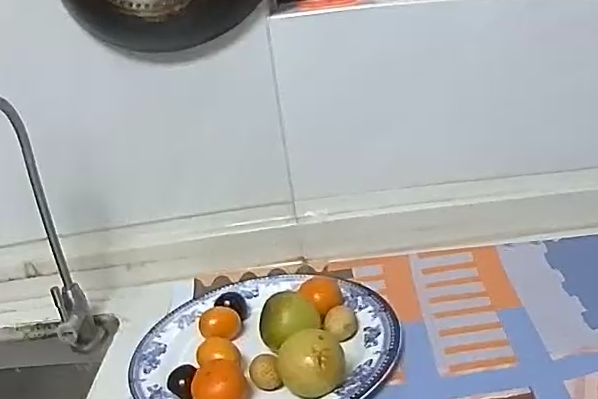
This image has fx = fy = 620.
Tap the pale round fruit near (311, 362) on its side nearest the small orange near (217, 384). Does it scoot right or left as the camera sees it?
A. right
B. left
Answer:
A.
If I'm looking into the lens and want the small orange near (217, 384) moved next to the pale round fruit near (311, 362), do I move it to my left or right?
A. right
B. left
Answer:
B.
